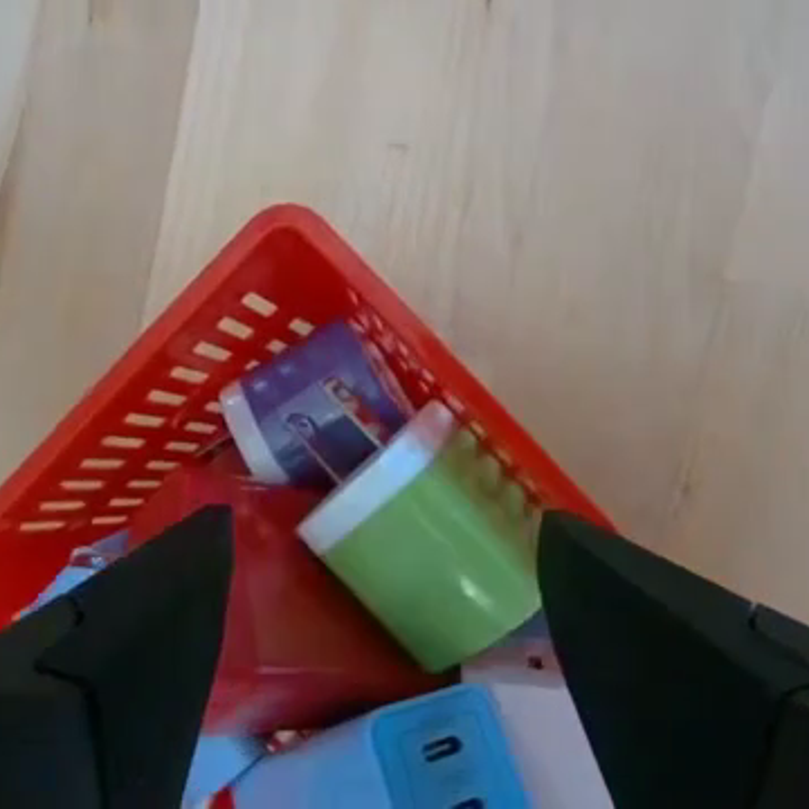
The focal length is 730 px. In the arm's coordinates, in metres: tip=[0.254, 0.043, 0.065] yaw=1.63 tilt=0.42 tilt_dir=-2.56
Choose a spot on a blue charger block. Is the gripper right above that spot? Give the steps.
Blue charger block: pixel (421, 753)
Spot straight below the gripper: (396, 521)
Offset right in the picture ~ 0.004 m
Offset up in the picture ~ -0.042 m
Picture right, in the arm's axes = (cos(yaw), sin(yaw)) = (cos(1.63), sin(1.63)) = (-0.059, 0.998)
Picture up, in the arm's axes = (-sin(yaw), cos(yaw)) = (-0.998, -0.059)
Move = offset right * picture right + offset up * picture up = 0.004 * (-0.059, 0.998) + (-0.042) * (-0.998, -0.059) = (0.042, 0.006) m
Goal = tip + move = (0.254, 0.043) + (0.042, 0.006) = (0.296, 0.049) m
Distance to move = sqrt(0.042**2 + 0.006**2) = 0.042 m
Lined up (within 0.02 m)? 0.042 >= 0.02, so no
